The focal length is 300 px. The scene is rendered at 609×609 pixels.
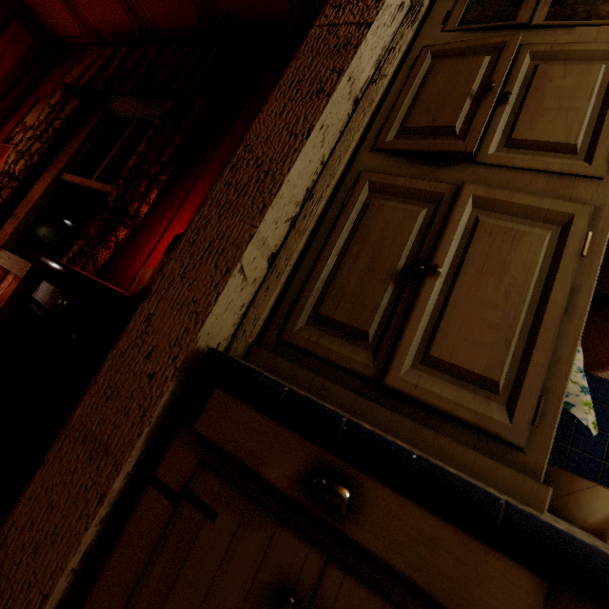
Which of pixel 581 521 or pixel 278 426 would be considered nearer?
pixel 278 426

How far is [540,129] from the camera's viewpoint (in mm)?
831

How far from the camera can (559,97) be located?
0.85 metres

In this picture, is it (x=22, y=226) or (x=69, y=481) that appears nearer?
(x=69, y=481)

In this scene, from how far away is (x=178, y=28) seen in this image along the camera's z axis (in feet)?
8.27

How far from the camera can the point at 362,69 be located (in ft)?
3.20

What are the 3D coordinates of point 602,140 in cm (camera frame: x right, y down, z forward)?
(76, -42, 77)

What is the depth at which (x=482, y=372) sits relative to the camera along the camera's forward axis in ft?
2.16

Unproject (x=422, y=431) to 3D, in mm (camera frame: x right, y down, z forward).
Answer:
(255, 273, 655)

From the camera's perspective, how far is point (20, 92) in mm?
3314

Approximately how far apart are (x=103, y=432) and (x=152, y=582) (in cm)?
32

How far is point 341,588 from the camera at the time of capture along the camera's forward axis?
0.49m

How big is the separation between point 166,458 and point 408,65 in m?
1.42

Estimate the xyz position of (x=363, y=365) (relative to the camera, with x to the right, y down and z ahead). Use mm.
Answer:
(146, 150, 746)

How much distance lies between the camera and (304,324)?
2.77ft

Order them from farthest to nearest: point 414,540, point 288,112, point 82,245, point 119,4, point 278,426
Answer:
point 119,4, point 82,245, point 288,112, point 278,426, point 414,540

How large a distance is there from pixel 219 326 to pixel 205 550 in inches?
17.9

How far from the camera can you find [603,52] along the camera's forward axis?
87 centimetres

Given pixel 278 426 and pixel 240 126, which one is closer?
pixel 278 426

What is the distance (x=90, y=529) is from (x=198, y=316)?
487 mm

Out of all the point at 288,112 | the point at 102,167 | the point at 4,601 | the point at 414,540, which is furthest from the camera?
the point at 102,167

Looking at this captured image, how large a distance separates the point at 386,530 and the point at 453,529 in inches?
3.9

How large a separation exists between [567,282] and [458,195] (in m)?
0.33
